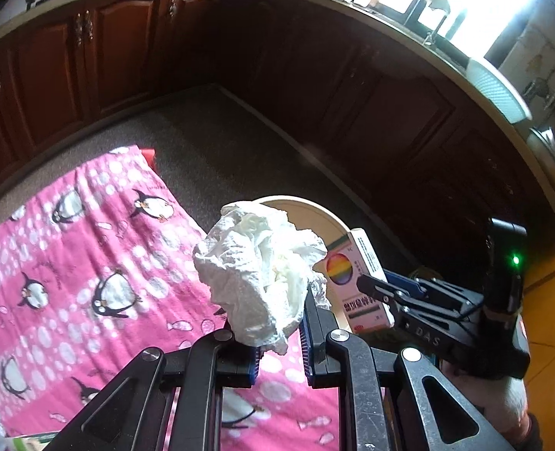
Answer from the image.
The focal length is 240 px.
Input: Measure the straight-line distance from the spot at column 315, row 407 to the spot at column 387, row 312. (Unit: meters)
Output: 0.11
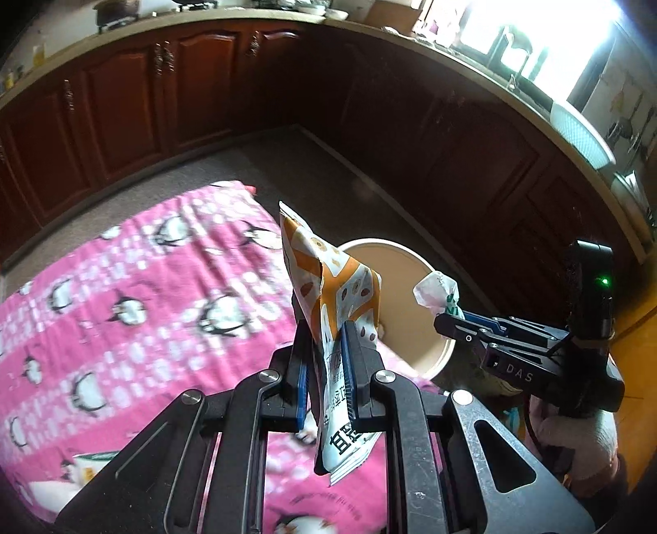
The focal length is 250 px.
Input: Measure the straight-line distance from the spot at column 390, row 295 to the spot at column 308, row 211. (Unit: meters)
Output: 0.67
